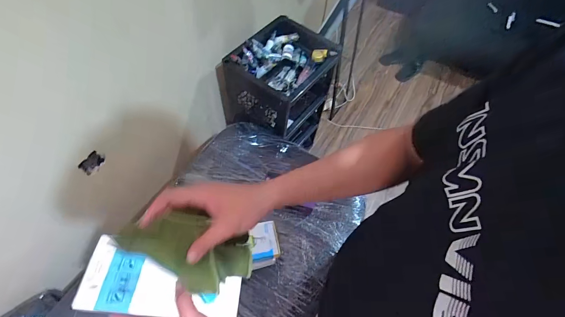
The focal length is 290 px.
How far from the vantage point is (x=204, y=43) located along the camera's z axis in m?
1.429

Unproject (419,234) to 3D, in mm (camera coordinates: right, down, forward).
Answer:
(193, 107, 406)

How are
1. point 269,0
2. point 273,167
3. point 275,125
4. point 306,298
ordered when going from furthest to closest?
1. point 269,0
2. point 275,125
3. point 273,167
4. point 306,298

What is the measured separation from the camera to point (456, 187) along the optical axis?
0.251m

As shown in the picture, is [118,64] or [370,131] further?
[370,131]

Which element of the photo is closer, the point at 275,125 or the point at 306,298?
the point at 306,298

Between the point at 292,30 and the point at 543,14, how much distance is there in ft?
6.148

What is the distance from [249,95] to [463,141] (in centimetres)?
85.6

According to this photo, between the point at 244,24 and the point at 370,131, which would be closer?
the point at 244,24

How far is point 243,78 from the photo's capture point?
1007 mm

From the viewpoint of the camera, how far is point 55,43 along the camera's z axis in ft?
4.348

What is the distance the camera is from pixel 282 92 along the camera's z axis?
964mm

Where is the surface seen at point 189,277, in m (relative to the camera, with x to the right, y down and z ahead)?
(-0.111, 0.143, 0.343)

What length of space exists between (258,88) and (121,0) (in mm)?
726

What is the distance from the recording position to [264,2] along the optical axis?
1252 millimetres

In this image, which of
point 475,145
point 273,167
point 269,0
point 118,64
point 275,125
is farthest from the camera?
point 118,64

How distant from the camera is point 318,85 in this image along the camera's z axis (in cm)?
127.5

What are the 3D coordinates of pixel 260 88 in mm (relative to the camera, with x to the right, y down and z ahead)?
(-77, -249, 1017)

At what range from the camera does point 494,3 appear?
1.959m

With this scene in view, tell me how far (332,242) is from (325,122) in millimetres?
1057

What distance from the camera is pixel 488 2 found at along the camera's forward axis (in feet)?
6.553

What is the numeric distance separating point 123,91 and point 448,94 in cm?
206.4

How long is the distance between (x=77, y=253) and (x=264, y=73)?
0.869 metres
